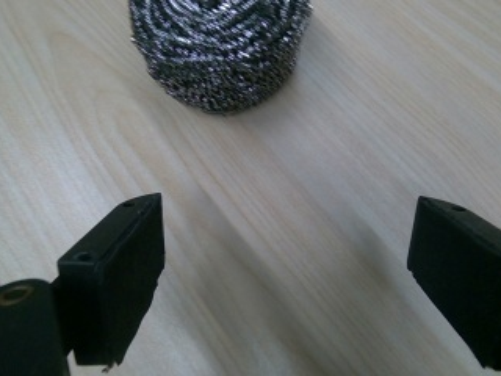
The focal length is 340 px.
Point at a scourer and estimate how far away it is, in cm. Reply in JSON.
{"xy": [219, 47], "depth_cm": 10.0}
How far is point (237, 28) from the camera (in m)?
0.100
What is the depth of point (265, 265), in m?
0.119
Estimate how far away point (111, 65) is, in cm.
14.1
